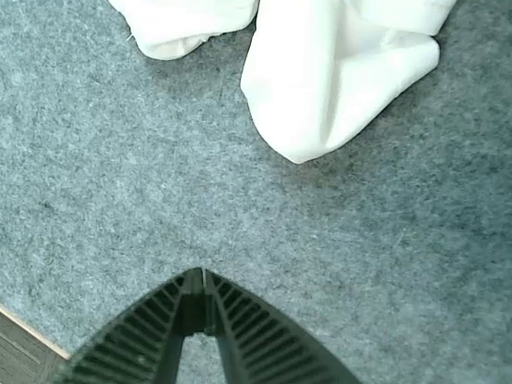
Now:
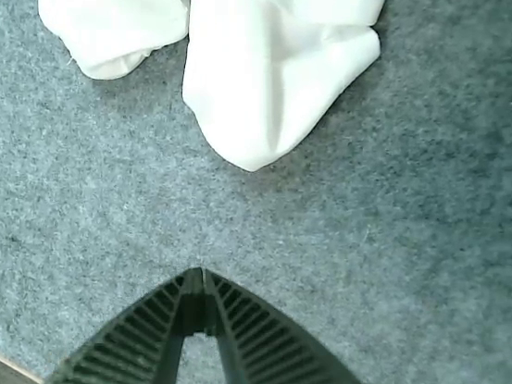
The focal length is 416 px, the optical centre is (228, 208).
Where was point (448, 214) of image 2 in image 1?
[484, 226]
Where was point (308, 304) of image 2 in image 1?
[334, 299]
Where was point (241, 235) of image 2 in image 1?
[275, 225]
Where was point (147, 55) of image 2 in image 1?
[205, 40]
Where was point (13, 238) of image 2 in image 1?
[46, 204]
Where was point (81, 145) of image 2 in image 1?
[126, 121]
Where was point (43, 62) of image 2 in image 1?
[99, 36]
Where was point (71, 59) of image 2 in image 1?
[131, 36]
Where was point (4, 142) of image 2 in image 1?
[49, 110]
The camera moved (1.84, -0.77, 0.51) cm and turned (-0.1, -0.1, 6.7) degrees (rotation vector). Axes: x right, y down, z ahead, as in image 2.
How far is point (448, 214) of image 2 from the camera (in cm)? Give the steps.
Same point in image 1: (484, 226)
Lens distortion: small
Corrected for the turn = (484, 226) rotated by (0.1, 0.1, -6.7) degrees = (485, 195)
Parallax in x = 485 − 448 = 37 px
Pixels from centre = 485 − 228 = 257 px
Depth = (focal length × move right − pixels from centre × move ahead) ÷ parallax = (416 × 1.84 − 257 × 0.51) ÷ 37 = (765.44 − 131.07) ÷ 37 = 634.37 ÷ 37 = 17.1 cm
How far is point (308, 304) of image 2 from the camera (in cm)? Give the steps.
Same point in image 1: (334, 299)
Lens distortion: small
Corrected for the turn = (334, 299) rotated by (0.1, 0.1, -6.7) degrees = (345, 285)
Parallax in x = 345 − 308 = 37 px
Pixels from centre = 345 − 228 = 117 px
Depth = (focal length × move right − pixels from centre × move ahead) ÷ parallax = (416 × 1.84 − 117 × 0.51) ÷ 37 = (765.44 − 59.67) ÷ 37 = 705.77 ÷ 37 = 19.1 cm
